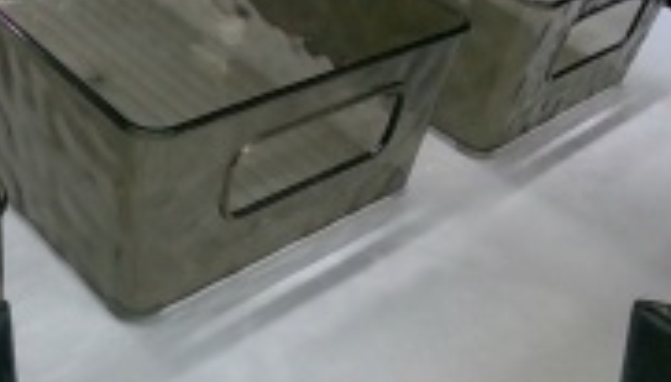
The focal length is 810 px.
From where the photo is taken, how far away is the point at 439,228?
33.8 cm

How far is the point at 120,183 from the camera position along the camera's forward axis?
227 mm

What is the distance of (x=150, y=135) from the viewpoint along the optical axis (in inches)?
8.47

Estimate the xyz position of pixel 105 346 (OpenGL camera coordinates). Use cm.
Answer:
(-7.4, -5.0, -24.9)

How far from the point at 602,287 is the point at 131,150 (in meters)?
0.204

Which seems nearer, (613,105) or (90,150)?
(90,150)

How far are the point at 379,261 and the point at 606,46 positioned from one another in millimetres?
191

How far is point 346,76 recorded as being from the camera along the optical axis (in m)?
0.264

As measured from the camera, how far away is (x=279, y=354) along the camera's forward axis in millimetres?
263

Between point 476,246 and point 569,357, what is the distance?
0.199 ft

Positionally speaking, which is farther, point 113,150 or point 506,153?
point 506,153

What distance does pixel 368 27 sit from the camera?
34.3 centimetres

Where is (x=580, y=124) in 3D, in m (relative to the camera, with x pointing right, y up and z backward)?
(0.124, 0.033, -0.435)

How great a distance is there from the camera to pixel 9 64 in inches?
9.88

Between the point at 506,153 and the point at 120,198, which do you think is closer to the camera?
the point at 120,198

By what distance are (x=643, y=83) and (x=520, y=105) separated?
142 mm

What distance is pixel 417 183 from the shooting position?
0.359 m

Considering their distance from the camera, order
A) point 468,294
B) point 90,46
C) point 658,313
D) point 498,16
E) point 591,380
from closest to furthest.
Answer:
1. point 658,313
2. point 591,380
3. point 468,294
4. point 498,16
5. point 90,46

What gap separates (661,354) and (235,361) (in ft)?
0.597

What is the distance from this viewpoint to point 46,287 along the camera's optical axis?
10.34 inches

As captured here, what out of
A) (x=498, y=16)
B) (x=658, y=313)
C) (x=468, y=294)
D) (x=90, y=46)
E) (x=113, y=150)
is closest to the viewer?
(x=658, y=313)

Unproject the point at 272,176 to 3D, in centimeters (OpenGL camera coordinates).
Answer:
(-2.6, 0.5, -33.0)

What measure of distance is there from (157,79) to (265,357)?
167 mm
